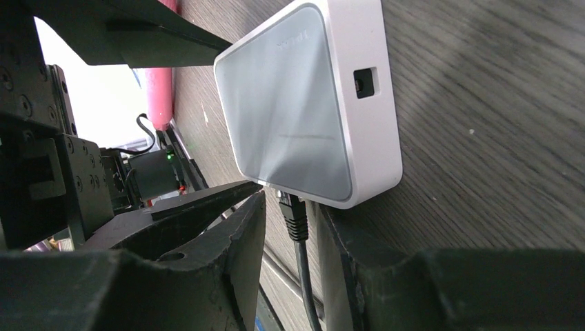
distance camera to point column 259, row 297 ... 30.6 centimetres.
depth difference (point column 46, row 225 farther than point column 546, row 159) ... 3.9 centimetres.
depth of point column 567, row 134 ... 6.4 centimetres.
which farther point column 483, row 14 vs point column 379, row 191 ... Point column 379, row 191.
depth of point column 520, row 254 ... 3.4 centimetres.
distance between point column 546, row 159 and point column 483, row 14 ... 3.7 centimetres.
